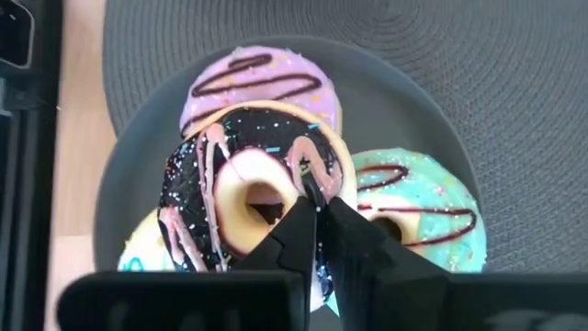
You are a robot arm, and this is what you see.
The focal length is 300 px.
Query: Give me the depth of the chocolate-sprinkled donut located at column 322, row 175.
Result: Around 10.6cm
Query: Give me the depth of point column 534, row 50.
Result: Around 16.8cm
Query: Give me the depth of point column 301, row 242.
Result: Around 7.2cm
